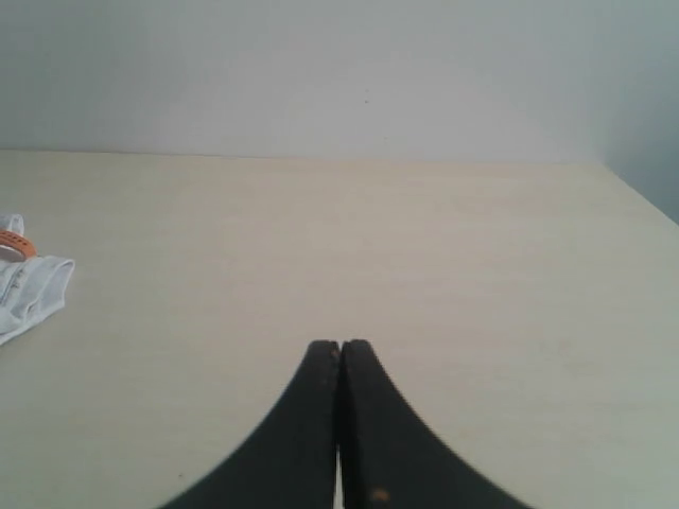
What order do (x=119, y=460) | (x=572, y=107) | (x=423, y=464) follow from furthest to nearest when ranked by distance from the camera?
(x=572, y=107)
(x=119, y=460)
(x=423, y=464)

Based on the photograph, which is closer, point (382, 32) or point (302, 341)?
point (302, 341)

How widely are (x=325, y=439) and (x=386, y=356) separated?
31.0 cm

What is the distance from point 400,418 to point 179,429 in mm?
272

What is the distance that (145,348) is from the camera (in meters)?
0.372

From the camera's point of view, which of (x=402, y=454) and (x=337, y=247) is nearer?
(x=402, y=454)

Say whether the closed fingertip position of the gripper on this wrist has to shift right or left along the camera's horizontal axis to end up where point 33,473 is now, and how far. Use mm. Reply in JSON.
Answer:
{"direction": "left", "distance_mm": 166}

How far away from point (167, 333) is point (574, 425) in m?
0.286

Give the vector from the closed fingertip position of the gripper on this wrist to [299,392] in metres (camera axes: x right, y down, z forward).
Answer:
(-0.006, -0.004, -0.029)

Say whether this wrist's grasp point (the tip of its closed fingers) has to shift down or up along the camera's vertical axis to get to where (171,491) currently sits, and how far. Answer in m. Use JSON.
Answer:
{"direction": "down", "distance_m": 0.107}

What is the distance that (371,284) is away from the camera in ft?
1.483

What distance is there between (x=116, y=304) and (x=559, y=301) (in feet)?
1.195

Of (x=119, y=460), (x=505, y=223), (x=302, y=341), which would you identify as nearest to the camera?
(x=119, y=460)

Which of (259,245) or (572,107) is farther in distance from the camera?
(572,107)

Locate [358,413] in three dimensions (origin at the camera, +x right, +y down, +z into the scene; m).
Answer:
(0.003, 0.029, 0.086)

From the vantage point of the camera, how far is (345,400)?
3.77 inches

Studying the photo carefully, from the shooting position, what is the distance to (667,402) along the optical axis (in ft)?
1.189

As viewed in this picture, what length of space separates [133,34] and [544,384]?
0.535 meters

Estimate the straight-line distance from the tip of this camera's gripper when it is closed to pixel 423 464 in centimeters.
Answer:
5.1

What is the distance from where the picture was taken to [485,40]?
60.3cm

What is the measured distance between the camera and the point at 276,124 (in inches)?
25.54

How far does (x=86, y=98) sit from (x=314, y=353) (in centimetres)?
61.4

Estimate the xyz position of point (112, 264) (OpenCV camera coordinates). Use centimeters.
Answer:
(-19.4, 2.6, 45.4)

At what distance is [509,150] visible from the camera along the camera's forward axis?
0.690 meters

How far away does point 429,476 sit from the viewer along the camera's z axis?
0.067 meters

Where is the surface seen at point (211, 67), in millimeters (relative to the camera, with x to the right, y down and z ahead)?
(-145, -192, 604)

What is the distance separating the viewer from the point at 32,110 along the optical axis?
62.3 centimetres
